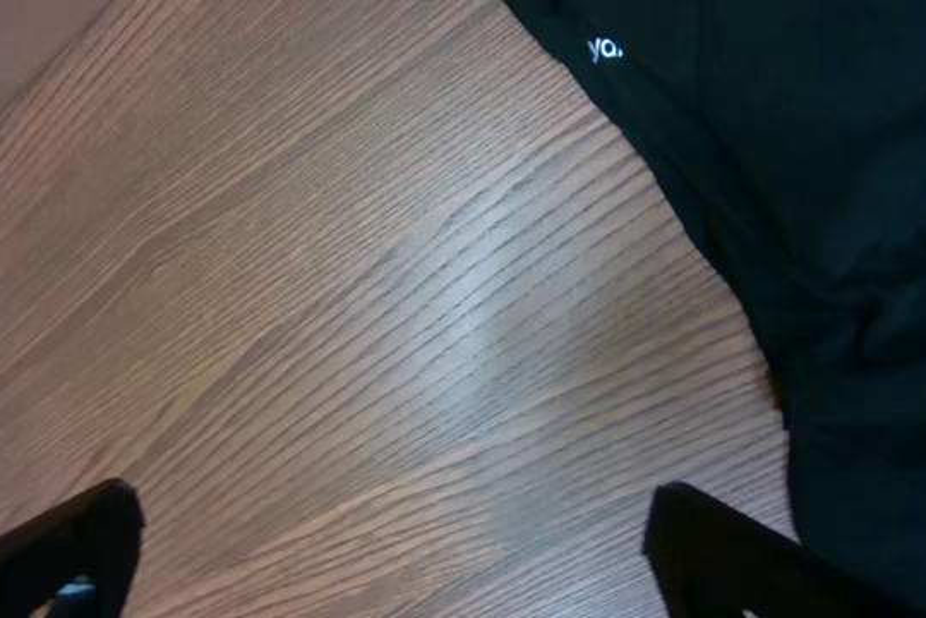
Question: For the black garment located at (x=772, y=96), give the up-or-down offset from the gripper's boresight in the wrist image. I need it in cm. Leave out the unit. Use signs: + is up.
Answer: 5.3

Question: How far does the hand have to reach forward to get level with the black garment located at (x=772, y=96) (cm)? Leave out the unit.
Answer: 20.8

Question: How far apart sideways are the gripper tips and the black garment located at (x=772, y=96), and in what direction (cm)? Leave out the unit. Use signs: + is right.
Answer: 17.8

